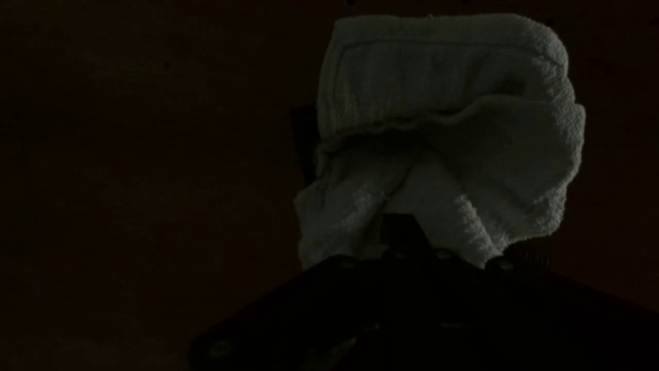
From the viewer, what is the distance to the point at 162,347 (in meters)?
0.405

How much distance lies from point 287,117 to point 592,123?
0.254 meters

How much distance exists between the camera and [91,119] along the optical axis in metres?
0.345

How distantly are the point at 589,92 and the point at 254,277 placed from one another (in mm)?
337

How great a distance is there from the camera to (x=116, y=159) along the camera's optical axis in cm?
35.3

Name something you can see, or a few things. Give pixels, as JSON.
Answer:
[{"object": "cloth", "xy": [443, 77]}, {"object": "box", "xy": [304, 142]}]

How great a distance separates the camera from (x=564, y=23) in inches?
11.58

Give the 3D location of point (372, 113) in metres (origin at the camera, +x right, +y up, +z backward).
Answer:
(0.020, 0.036, -0.183)

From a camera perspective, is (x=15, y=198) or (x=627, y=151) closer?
(x=627, y=151)

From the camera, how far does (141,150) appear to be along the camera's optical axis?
0.349 m

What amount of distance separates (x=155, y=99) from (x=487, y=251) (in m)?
0.300

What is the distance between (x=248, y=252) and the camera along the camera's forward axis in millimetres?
367

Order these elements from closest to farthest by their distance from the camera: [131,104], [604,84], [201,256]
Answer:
[604,84]
[131,104]
[201,256]

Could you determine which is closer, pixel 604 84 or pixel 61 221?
pixel 604 84

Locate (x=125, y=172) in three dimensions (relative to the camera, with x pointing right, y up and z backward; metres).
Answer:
(-0.194, 0.014, -0.356)

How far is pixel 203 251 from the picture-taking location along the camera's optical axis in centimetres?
37.1

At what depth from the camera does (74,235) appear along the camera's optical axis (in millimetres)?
379

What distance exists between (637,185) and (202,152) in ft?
1.246
